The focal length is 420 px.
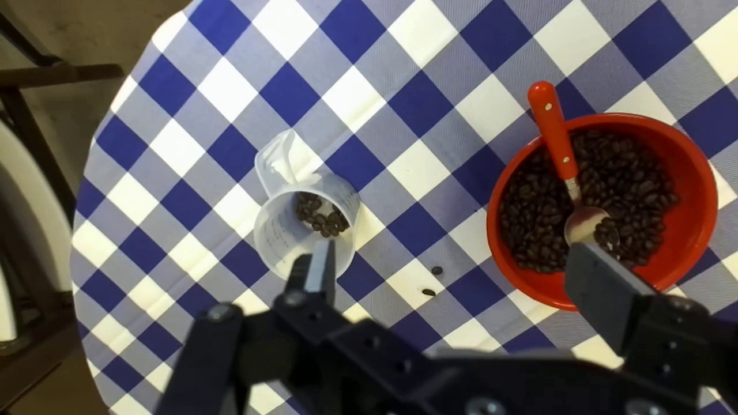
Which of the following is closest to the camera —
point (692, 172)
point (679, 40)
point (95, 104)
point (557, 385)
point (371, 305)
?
point (557, 385)

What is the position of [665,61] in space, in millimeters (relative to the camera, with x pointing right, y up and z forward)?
(234, 115, 334)

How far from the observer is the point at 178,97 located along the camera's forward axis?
40.5cm

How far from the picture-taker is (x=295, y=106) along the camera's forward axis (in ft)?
1.281

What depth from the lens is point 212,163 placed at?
0.422m

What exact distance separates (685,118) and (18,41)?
149.0 cm

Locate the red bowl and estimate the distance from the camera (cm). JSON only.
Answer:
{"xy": [694, 231], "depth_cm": 31.3}

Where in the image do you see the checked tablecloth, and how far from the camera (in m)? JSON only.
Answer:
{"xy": [421, 167], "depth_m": 0.391}

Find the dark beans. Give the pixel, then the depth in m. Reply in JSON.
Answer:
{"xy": [628, 178], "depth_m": 0.329}

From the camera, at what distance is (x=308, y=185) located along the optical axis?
33.9 centimetres

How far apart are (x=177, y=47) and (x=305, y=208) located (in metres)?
0.189

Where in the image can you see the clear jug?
(271, 241)

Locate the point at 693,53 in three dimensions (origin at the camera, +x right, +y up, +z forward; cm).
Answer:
(25.3, 11.9, 32.9)

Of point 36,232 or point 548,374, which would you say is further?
point 36,232

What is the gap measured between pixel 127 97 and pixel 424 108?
0.288 meters

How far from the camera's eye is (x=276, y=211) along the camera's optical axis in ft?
1.224

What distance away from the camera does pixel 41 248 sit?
0.898 meters

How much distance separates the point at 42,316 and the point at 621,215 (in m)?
1.035

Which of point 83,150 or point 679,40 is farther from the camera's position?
point 83,150

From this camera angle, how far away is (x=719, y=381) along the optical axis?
11.5 cm

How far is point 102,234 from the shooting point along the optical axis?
472mm
